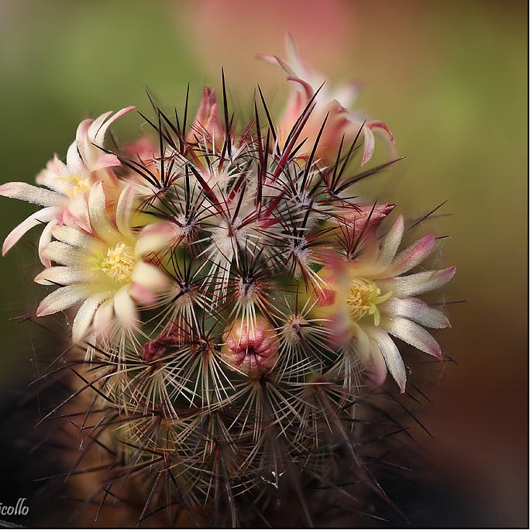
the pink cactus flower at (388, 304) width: 0.8 in
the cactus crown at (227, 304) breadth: 1.8 in
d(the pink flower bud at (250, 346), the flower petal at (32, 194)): 1.3 in
